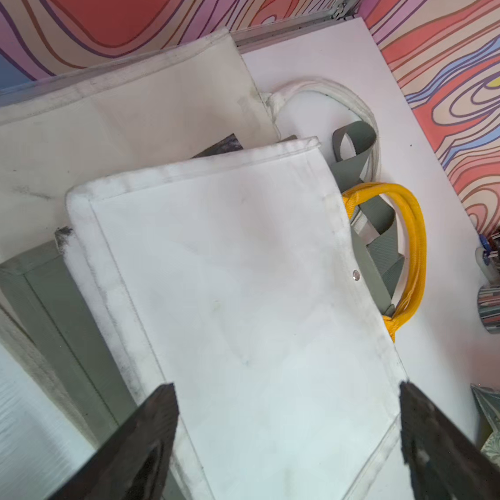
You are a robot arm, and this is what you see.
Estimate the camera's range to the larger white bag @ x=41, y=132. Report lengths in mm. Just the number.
245
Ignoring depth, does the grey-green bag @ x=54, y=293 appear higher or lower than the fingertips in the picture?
higher
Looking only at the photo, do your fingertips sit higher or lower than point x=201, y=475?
higher
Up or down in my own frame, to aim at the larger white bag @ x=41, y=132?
up
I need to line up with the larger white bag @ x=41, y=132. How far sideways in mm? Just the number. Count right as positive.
-201
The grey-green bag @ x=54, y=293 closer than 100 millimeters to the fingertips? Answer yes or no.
no
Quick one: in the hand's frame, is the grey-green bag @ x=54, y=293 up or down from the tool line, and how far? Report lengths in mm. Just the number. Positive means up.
-41
